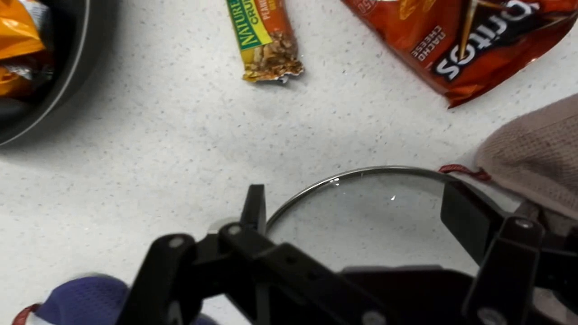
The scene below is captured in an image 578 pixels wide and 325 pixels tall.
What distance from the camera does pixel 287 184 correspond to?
12.18 inches

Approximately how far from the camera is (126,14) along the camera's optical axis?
263 mm

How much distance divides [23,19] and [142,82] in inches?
3.34

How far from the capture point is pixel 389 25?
238 mm

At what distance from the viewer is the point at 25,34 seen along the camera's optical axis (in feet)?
0.720

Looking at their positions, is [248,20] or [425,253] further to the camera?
[425,253]

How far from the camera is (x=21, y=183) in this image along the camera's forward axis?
0.318 m

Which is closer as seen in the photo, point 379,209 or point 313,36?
point 313,36

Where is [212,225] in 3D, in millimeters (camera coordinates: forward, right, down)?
(327, -78, 62)

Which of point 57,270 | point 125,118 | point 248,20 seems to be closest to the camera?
point 248,20

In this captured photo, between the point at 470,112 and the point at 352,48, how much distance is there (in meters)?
0.114

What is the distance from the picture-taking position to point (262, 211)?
0.138 m

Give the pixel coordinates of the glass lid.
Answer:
(351, 217)

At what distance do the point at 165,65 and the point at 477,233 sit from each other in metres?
0.255

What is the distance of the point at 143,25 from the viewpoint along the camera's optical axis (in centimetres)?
26.6

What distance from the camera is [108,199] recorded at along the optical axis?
12.64 inches

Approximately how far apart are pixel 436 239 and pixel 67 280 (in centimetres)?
38.8

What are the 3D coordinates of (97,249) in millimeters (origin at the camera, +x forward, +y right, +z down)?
(341, -199, 90)
